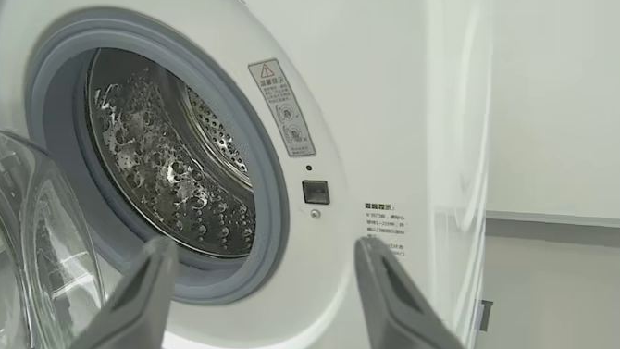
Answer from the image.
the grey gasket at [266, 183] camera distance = 40.6 centimetres
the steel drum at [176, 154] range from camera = 73.1 centimetres
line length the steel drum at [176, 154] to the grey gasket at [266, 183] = 37.2 centimetres
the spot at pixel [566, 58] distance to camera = 89.5 centimetres
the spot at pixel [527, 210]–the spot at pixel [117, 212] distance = 83.9 centimetres
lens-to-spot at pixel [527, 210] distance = 103.5 centimetres
